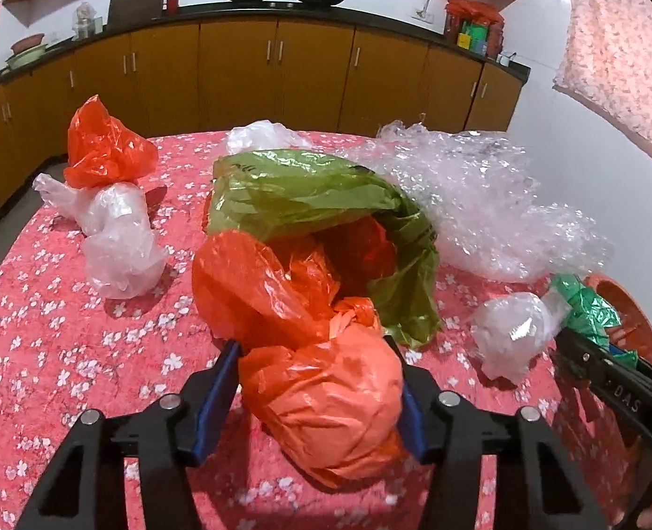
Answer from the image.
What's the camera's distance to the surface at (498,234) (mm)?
Looks like 134 millimeters.
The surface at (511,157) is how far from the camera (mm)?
I'd estimate 116 millimeters.
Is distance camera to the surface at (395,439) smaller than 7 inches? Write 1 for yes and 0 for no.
1
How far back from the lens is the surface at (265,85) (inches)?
It's about 49.2 inches away.
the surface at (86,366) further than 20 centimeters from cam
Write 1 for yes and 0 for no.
0
